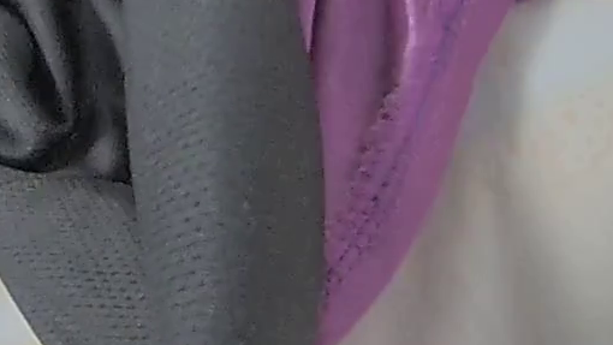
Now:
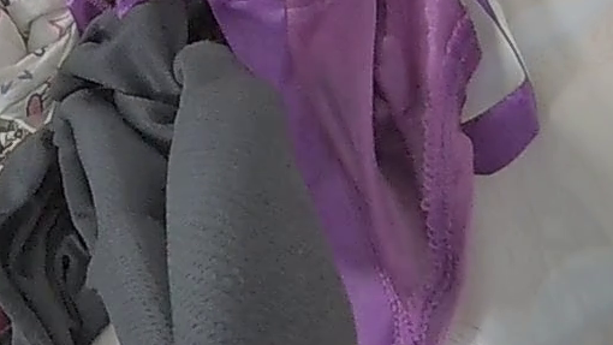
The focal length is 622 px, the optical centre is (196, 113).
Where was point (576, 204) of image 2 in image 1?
out of view
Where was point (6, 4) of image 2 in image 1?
out of view
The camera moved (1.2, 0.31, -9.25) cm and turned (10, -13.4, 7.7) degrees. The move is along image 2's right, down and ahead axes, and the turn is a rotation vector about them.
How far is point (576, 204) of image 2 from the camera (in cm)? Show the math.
Same point in image 1: out of view, so can't triangulate
Depth: about 14.6 cm
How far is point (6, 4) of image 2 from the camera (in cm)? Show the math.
Same point in image 1: out of view, so can't triangulate
Depth: about 35.1 cm
